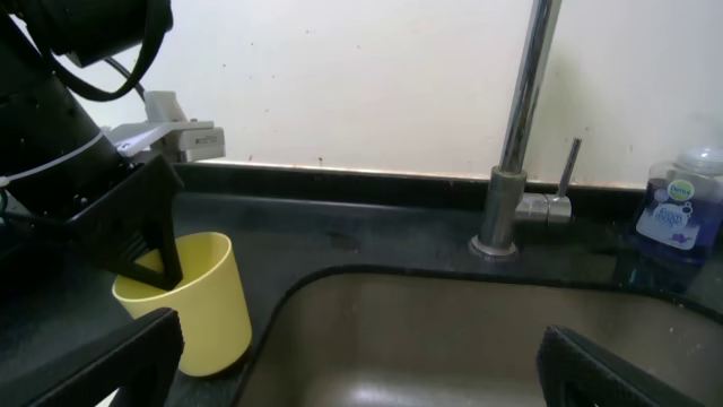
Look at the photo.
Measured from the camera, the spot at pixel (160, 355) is 0.09 m away.
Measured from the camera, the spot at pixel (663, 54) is 0.44 m away.
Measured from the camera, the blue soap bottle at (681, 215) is 0.43 m away.
